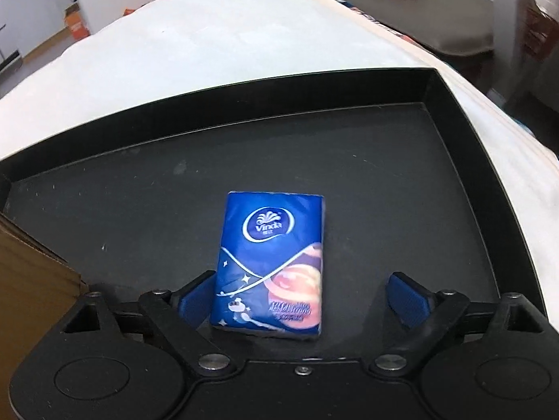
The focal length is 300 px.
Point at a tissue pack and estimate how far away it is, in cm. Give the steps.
Location: (269, 265)
Endpoints: (218, 259), (322, 268)
Apparent size = sqrt((322 - 218)^2 + (268 - 259)^2) = 104 px
Physical size: about 4.2 cm
Depth = focal length * physical size / apparent size = 300 * 4.2 / 104 = 12.1 cm
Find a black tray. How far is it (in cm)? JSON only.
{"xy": [477, 162], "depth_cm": 14.7}
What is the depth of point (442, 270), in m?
0.139
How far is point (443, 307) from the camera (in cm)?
8.0
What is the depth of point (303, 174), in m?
0.168
